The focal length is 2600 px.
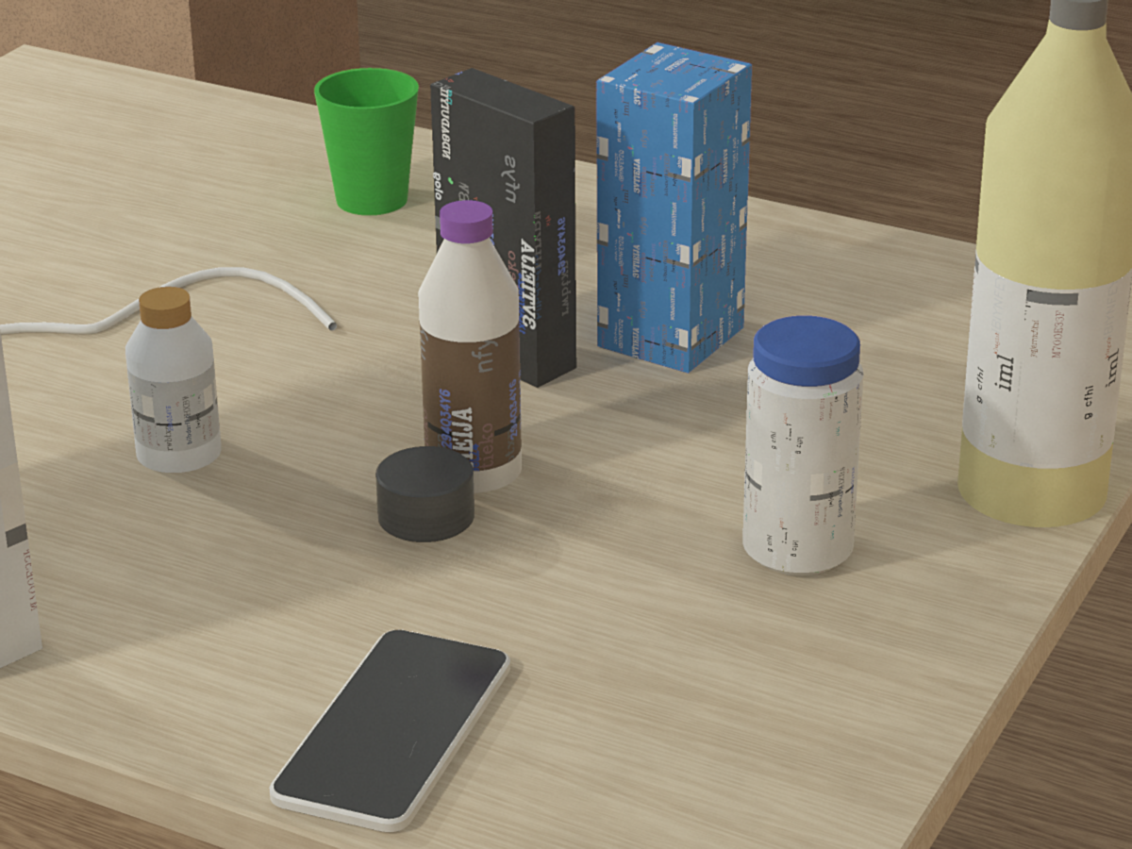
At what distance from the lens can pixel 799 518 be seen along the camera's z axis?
4.735 feet

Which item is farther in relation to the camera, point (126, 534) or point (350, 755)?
point (126, 534)

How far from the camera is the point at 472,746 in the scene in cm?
133.5

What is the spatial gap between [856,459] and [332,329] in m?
0.431

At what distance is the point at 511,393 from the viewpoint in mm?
1530

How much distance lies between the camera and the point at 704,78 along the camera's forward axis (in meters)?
1.610

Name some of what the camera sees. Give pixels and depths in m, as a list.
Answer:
- box (525, 194): 1.594 m

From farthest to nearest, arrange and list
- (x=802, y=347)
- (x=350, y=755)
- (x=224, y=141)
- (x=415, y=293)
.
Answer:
(x=224, y=141), (x=415, y=293), (x=802, y=347), (x=350, y=755)

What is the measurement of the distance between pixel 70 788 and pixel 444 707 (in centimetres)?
19.8

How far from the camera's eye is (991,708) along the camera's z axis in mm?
1361

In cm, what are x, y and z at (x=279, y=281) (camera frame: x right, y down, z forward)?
(-19.5, -9.7, 177.6)

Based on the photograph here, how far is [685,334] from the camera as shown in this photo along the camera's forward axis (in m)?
1.659

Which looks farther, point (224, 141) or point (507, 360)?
point (224, 141)

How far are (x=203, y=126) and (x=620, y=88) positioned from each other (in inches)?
20.52

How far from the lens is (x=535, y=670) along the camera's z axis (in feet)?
4.569

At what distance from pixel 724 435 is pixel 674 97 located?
0.685 feet

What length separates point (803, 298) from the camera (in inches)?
69.35

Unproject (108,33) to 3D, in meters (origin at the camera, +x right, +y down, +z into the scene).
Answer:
(-0.429, -0.366, 2.437)
